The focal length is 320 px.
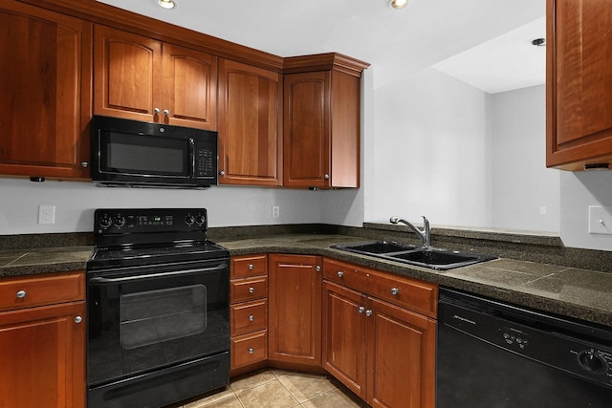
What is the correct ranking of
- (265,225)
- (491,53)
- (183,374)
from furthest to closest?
(491,53)
(265,225)
(183,374)

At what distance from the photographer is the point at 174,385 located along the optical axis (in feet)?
5.99

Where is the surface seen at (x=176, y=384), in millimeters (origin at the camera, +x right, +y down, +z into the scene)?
(-733, 1023, 1832)

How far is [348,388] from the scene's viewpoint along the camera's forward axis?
1.97m

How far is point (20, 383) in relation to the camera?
1.47m

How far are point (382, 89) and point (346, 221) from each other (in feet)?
4.71

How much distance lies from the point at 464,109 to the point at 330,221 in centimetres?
259

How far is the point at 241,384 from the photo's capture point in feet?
6.89

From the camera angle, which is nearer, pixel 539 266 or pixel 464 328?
pixel 464 328

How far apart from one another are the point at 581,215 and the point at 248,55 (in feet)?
7.20

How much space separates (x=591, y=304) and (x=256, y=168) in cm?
199

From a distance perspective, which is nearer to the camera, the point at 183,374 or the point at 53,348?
the point at 53,348

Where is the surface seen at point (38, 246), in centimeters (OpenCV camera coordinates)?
(-161, 25, 195)

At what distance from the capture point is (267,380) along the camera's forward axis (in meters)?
2.14

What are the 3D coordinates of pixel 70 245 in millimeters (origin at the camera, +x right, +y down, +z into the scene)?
(-1477, 258, 2029)

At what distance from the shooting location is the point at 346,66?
250cm

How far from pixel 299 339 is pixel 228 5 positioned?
209 cm

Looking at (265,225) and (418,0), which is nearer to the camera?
(418,0)

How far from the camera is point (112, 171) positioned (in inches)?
73.0

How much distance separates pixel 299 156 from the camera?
253cm

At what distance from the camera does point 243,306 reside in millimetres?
2076

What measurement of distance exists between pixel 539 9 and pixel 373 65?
110cm

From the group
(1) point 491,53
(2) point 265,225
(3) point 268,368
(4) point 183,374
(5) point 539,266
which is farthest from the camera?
(1) point 491,53
